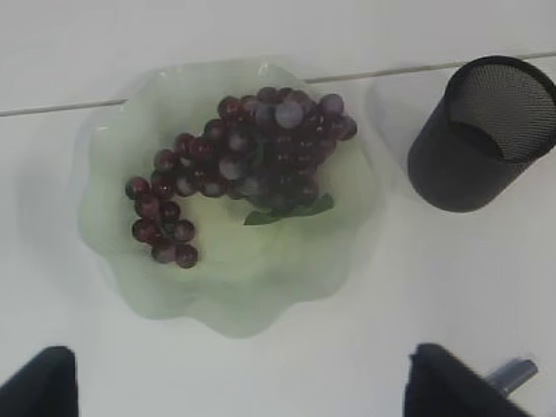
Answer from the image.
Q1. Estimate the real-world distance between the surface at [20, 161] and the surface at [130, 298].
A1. 17.0 centimeters

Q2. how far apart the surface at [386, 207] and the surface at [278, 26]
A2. 19.1 centimeters

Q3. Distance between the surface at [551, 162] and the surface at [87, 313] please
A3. 39.7 centimeters

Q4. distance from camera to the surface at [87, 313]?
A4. 49.4 centimeters

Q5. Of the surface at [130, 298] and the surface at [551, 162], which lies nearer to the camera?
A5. the surface at [130, 298]

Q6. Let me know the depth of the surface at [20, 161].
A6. 53.2 centimeters

